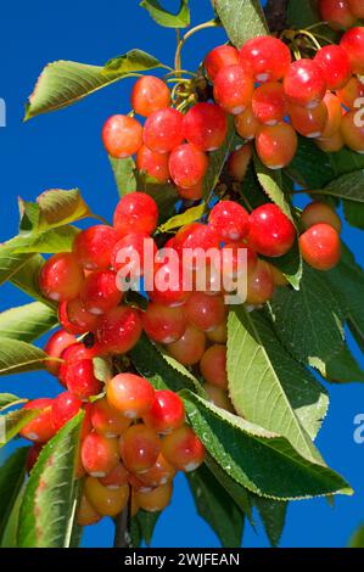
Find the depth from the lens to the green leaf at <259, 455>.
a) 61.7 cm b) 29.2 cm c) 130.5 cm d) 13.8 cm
a)
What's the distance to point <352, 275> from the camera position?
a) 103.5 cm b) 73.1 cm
b)
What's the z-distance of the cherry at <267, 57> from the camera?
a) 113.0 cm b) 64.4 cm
b)
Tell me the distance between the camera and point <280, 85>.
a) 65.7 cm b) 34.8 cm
a)
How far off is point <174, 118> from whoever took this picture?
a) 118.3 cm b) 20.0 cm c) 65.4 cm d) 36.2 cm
c)
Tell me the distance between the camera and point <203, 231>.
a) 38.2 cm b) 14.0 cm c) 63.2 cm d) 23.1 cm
c)
